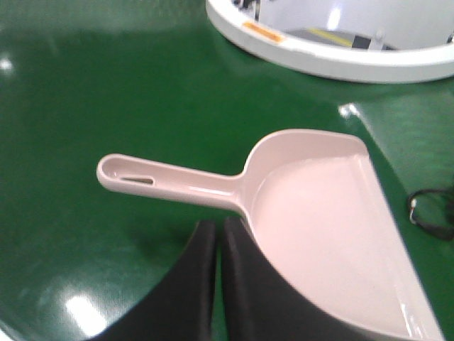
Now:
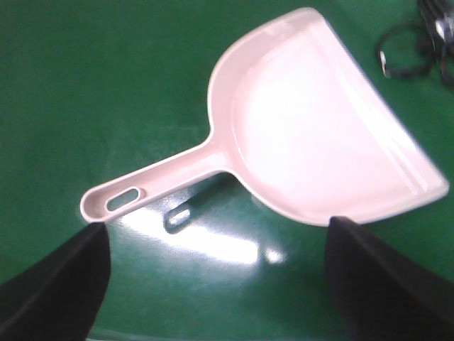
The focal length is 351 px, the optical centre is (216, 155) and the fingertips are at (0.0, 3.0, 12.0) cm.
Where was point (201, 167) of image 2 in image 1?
[216, 194]
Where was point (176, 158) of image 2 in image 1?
[200, 175]
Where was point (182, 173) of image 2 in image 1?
[195, 190]
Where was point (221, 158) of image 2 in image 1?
[236, 198]
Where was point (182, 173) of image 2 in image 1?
[196, 190]
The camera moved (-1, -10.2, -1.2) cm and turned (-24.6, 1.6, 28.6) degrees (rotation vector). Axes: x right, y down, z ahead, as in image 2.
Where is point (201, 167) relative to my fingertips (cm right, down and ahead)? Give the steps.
In image 1: (216, 194)
Lens distortion: small
Corrected for the turn = (216, 194) rotated by (24.6, -1.6, -28.6) degrees = (187, 43)
Parallax in y = 43 - 167 = -124 px
Pixels from centre = 43 - 155 = -112 px
Depth = (focal length * move down - pixels from centre * move ahead) / parallax = (351 * (-10.2) - (-112) * (-1.2)) / (-124) = (-3580.2 - 134.4) / (-124) = -3714.6 / (-124) = 30.0 cm
Right of the camera = (x - centre x) * depth / focal length = (201 - 216) * 30.0 / 351 = -1.3 cm
Down from the camera = (y - centre y) * depth / focal length = (167 - 155) * 30.0 / 351 = 1.0 cm
Offset = (right, down, depth) - fingertips = (-1.3, 1.0, 30.0) - (0.0, 3.0, 12.0) = (-1.3, -2.0, 18.0) cm
Would the fingertips close on that exact spot? no
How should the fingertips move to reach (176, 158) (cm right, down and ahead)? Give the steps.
In image 1: (200, 175)
Lens distortion: small
Corrected for the turn = (200, 175) rotated by (24.6, -1.6, -28.6) degrees = (162, 33)
Parallax in y = 33 - 158 = -125 px
Pixels from centre = 33 - 155 = -122 px
Depth = (focal length * move down - pixels from centre * move ahead) / parallax = (351 * (-10.2) - (-122) * (-1.2)) / (-125) = (-3580.2 - 146.4) / (-125) = -3726.6 / (-125) = 29.8 cm
Right of the camera = (x - centre x) * depth / focal length = (176 - 216) * 29.8 / 351 = -3.4 cm
Down from the camera = (y - centre y) * depth / focal length = (158 - 155) * 29.8 / 351 = 0.3 cm
Offset = (right, down, depth) - fingertips = (-3.4, 0.3, 29.8) - (0.0, 3.0, 12.0) = (-3.4, -2.7, 17.8) cm
Would the fingertips close on that exact spot? no
